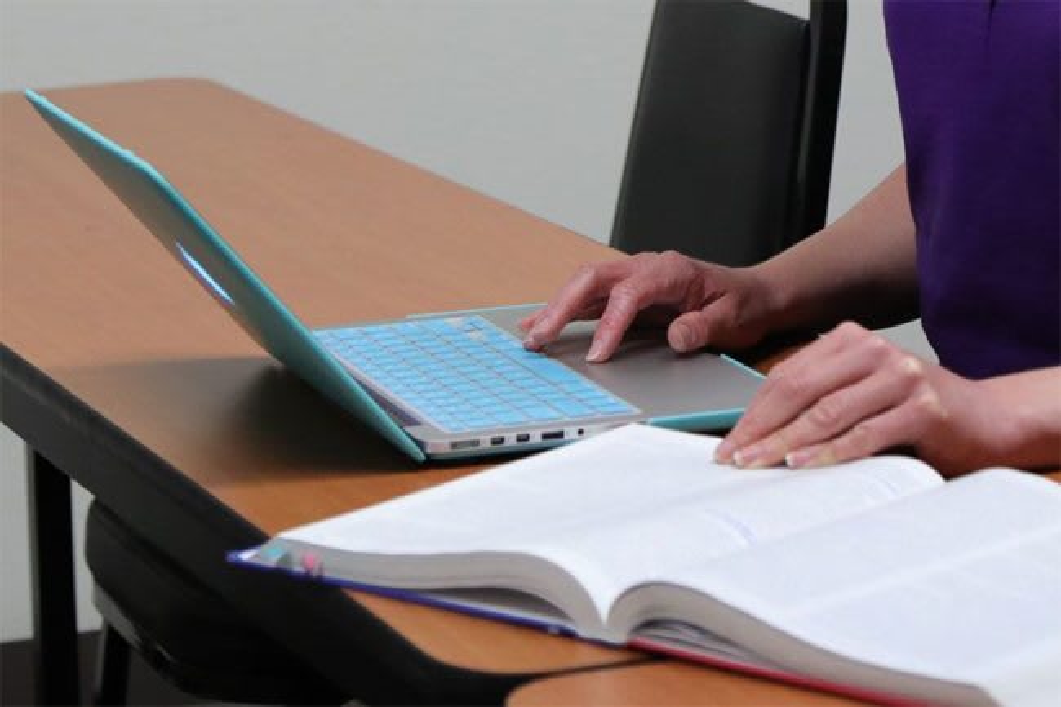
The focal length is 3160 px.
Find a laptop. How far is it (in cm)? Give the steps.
Position in the image: (431, 353)
Edges: (26, 92), (725, 425)
Size in pixels = √((725 − 26)² + (425 − 92)²) = 774 px
Physical size ≈ 35.6 cm
Distance from the camera = focal length × physical size / size in pixels = 3160 × 35.6 / 774 = 145.3 cm
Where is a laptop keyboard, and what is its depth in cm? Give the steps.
Position in the image: (469, 374)
Edges: (315, 335), (635, 410)
Size in pixels = √((635 − 315)² + (410 − 335)²) = 329 px
Physical size ≈ 15.5 cm
Distance from the camera = focal length × physical size / size in pixels = 3160 × 15.5 / 329 = 148.9 cm
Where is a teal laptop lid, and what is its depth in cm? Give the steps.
Position in the image: (219, 268)
Edges: (26, 92), (421, 457)
Size in pixels = √((421 − 26)² + (457 − 92)²) = 538 px
Physical size ≈ 23.6 cm
Distance from the camera = focal length × physical size / size in pixels = 3160 × 23.6 / 538 = 138.6 cm
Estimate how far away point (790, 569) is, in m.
1.202
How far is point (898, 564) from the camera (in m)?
1.210
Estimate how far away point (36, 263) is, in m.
1.756
